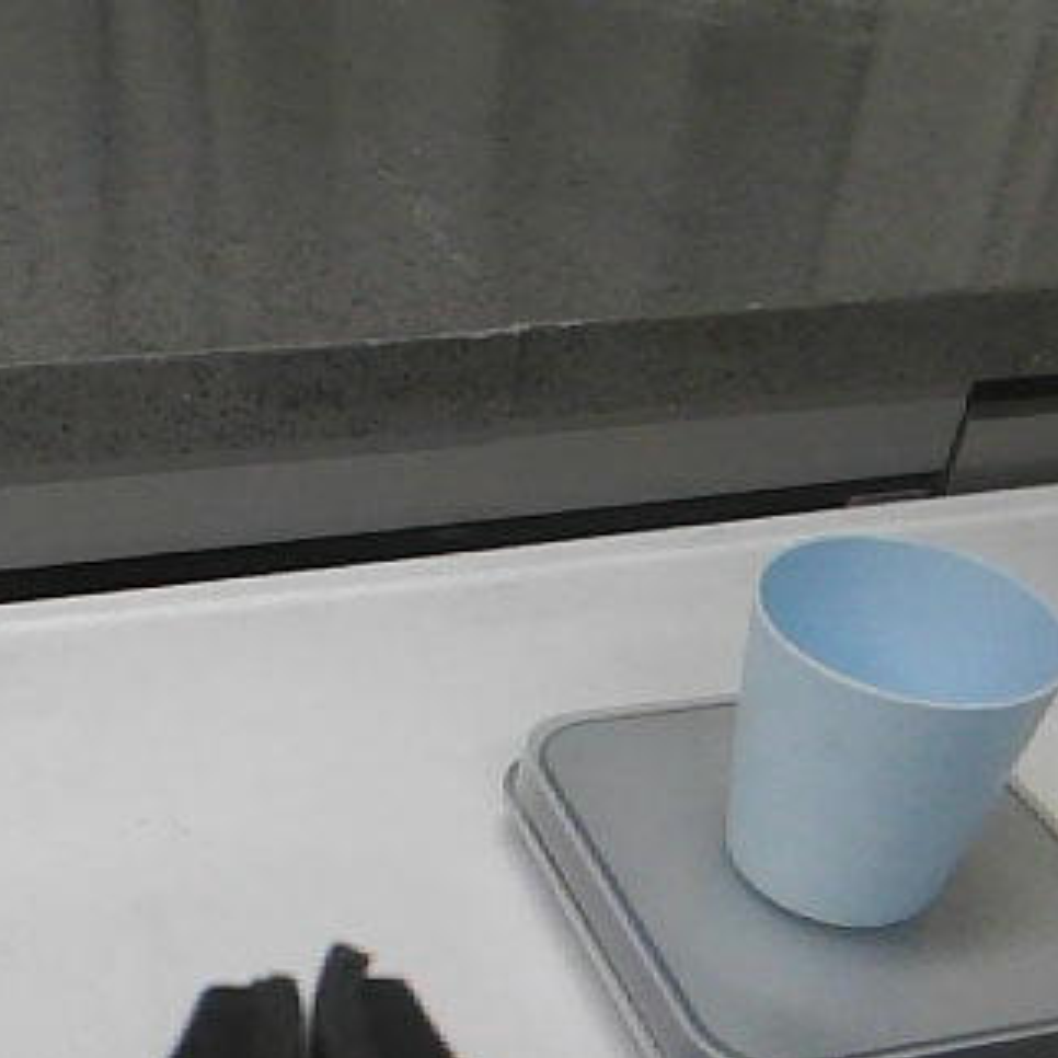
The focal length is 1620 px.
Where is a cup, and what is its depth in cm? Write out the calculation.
Location: (901, 658)
Edges: (861, 926), (924, 547)
Span in pixels = sqrt((924 - 861)^2 + (926 - 547)^2) = 384 px
Physical span ≈ 9.9 cm
Depth = focal length * physical span / span in pixels = 1620 * 9.9 / 384 = 41.8 cm
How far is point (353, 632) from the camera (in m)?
0.583
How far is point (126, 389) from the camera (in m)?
0.542
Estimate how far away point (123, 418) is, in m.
0.548
